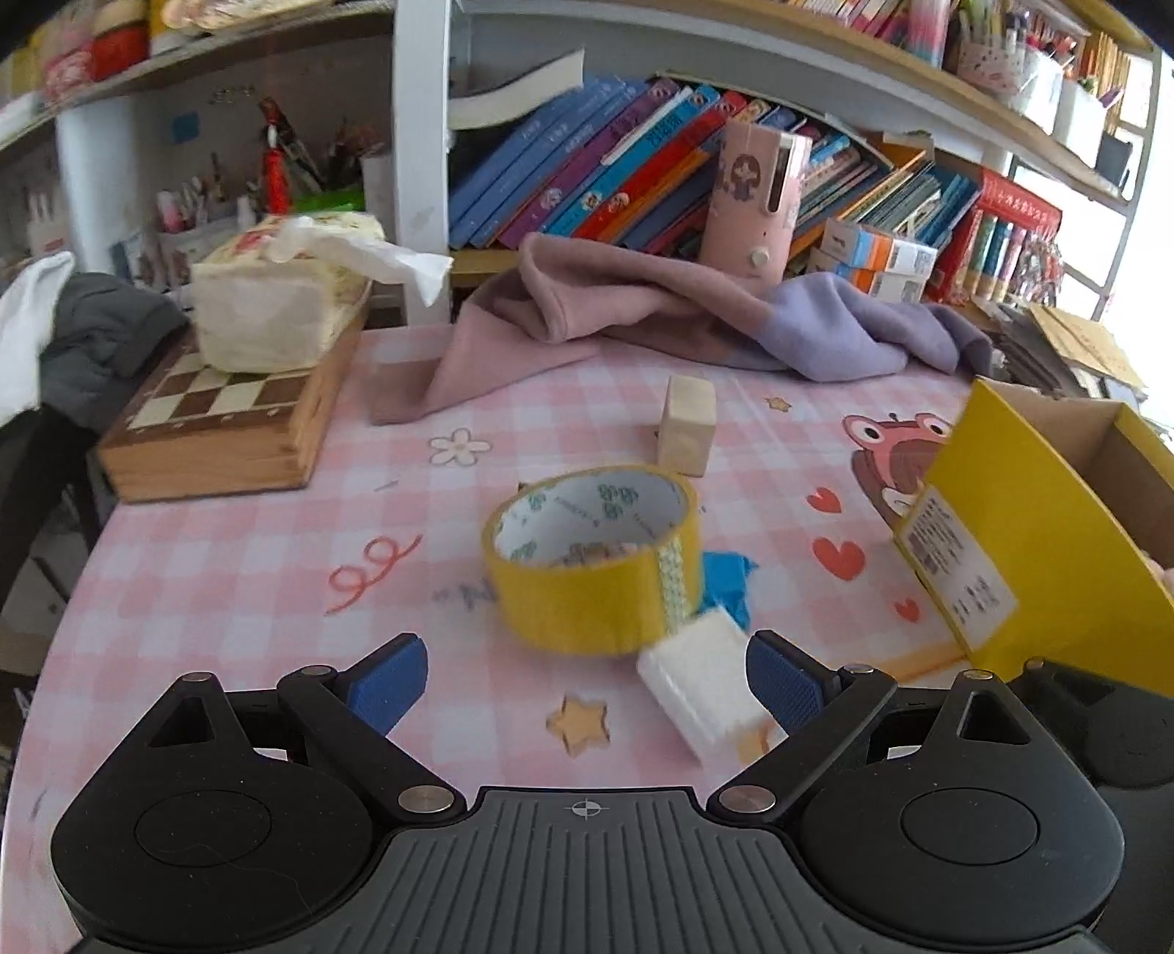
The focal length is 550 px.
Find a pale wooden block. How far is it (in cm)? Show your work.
Position in the image: (685, 426)
Edges: (660, 420), (715, 432)
Span in pixels = sqrt((715 - 660)^2 + (432 - 420)^2) = 56 px
True span: about 3.2 cm
Depth = focal length * true span / span in pixels = 550 * 3.2 / 56 = 31.4 cm
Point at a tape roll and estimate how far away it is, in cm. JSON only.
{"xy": [596, 566], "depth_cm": 19.0}
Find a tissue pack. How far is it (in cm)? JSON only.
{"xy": [286, 307], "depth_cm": 26.0}
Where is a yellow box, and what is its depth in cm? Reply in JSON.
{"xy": [1028, 541], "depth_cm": 20.1}
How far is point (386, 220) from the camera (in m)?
0.423
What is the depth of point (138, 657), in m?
0.195
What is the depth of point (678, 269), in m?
0.385
